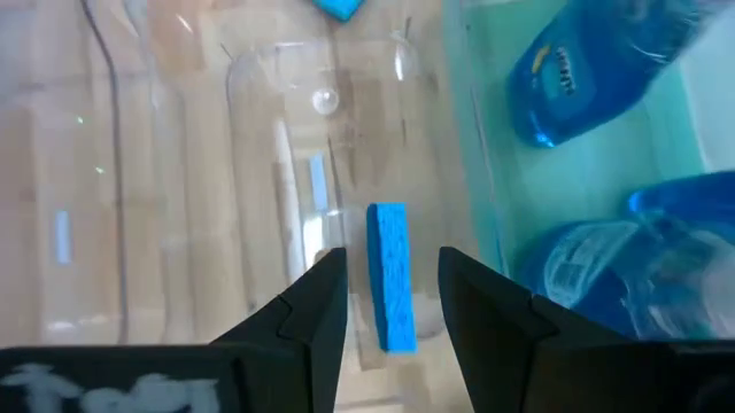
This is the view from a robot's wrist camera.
For the bottle @ (x=590, y=63) to have a smaller x coordinate than the blue sponge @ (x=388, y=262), which way must the x-axis increase across the image: left or right? Answer: Left.
After releasing the blue sponge, which way in the camera image should the wrist move to get to the bottle @ (x=590, y=63), right or left? Answer: Right.
